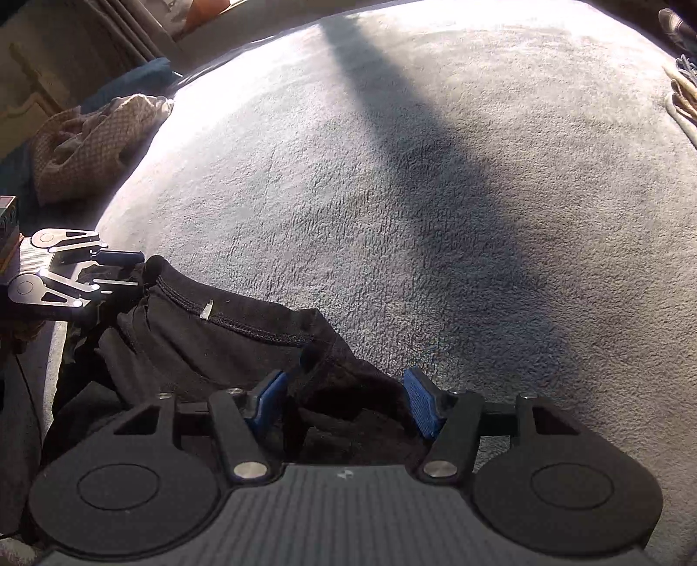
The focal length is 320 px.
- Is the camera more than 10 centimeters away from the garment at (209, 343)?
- yes
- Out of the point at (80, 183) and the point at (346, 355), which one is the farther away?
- The point at (80, 183) is deeper.
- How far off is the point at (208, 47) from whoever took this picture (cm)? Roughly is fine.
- 118 centimeters from the camera.
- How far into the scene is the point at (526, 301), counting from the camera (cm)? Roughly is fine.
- 15 centimeters.
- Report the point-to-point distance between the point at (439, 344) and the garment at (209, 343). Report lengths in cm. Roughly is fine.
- Estimated: 14 centimeters.
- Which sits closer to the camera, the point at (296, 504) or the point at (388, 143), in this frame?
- the point at (296, 504)
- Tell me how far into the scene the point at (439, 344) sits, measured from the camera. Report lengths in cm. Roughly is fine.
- Depth: 16 centimeters.
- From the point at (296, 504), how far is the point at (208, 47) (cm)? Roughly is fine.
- Straight line: 187 centimeters.
